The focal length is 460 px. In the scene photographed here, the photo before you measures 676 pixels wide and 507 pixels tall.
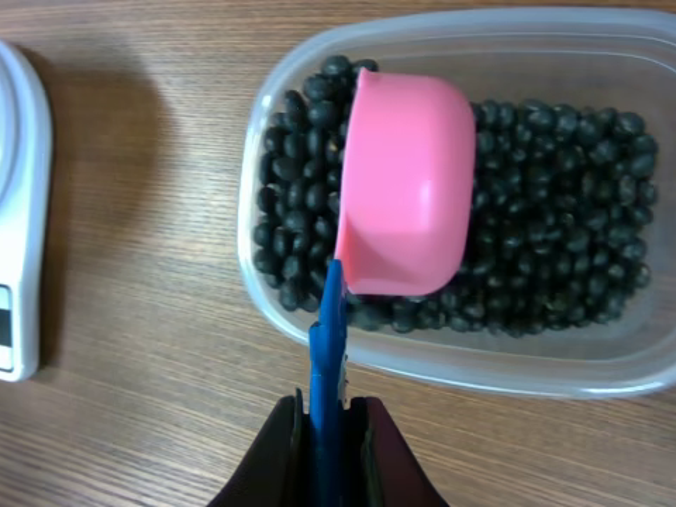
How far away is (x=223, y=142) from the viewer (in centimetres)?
25.6

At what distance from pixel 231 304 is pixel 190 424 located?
0.074 meters

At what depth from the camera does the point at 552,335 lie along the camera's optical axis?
0.580ft

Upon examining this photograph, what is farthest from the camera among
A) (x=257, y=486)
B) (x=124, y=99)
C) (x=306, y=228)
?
(x=124, y=99)

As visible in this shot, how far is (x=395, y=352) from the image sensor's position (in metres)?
0.155

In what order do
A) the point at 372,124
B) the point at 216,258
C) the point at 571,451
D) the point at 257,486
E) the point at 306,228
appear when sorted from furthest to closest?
the point at 216,258 > the point at 571,451 > the point at 306,228 > the point at 372,124 > the point at 257,486

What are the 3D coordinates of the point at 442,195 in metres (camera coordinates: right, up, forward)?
(0.031, 0.017, 0.134)

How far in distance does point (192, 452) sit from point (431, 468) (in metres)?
0.134

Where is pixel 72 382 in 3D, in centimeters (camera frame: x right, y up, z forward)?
(-16.7, -8.1, 28.4)

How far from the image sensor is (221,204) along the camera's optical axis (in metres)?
0.255

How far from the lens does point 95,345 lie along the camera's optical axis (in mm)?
280

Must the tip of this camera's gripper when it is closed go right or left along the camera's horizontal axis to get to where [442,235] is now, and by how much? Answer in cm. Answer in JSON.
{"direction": "right", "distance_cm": 3.3}

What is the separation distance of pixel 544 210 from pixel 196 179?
0.183 m

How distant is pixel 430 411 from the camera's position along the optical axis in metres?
0.220

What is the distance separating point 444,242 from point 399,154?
30 millimetres

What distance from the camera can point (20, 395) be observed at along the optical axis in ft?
0.976

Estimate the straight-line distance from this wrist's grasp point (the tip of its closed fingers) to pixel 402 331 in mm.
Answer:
73

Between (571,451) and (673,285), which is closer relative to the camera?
(673,285)

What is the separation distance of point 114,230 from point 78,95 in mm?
92

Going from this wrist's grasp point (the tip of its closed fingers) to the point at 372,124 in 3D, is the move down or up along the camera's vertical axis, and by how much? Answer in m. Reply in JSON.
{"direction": "up", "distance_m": 0.073}

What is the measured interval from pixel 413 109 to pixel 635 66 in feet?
0.321

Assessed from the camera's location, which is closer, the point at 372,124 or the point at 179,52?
the point at 372,124

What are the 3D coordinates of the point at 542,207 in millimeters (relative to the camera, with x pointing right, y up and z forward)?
(79, 18, 177)

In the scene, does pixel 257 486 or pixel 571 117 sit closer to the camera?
pixel 257 486

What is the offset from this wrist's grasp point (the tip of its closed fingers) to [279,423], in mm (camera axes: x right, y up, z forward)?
(-9, 5, -17)

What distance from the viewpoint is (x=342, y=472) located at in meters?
0.075

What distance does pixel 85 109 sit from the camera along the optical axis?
0.285 metres
